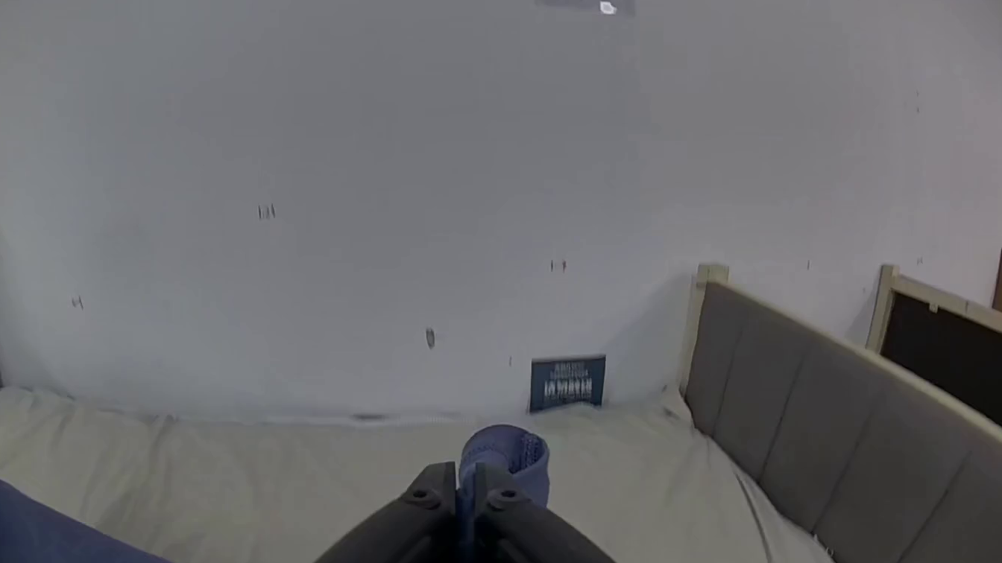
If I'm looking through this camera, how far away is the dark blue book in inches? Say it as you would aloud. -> Thirty-seven inches
